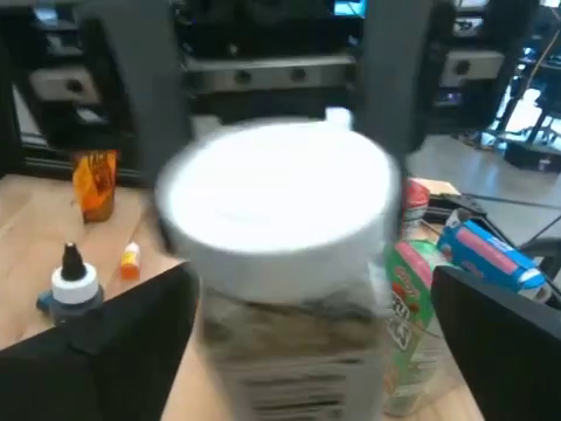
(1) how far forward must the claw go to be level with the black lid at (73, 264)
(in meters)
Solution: 0.125 meters
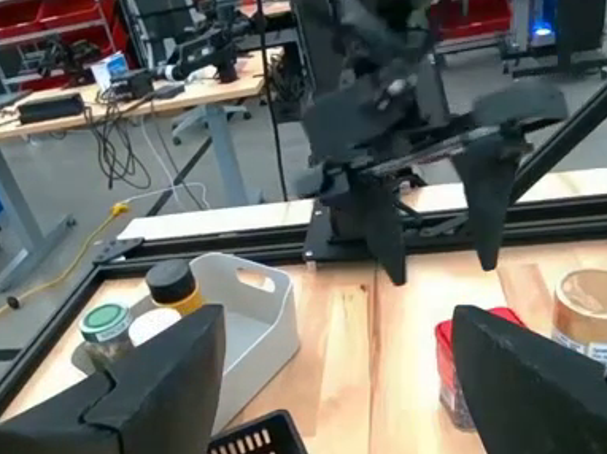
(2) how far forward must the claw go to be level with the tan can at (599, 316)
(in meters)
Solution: 0.214 meters
